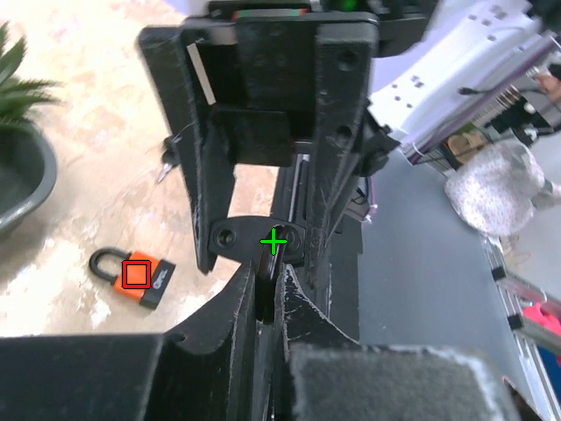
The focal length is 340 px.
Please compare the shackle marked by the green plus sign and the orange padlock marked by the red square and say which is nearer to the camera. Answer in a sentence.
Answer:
Between the orange padlock marked by the red square and the shackle marked by the green plus sign, the nearer to the camera turns out to be the shackle.
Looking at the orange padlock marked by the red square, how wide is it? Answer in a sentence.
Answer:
The real-world width of the orange padlock marked by the red square is close to 0.041 metres.
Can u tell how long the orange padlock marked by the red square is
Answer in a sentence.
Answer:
Measured end to end, the orange padlock marked by the red square is approximately 0.072 metres.
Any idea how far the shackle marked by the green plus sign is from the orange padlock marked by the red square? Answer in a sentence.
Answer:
The real-world distance between the shackle marked by the green plus sign and the orange padlock marked by the red square is approximately 0.209 metres.
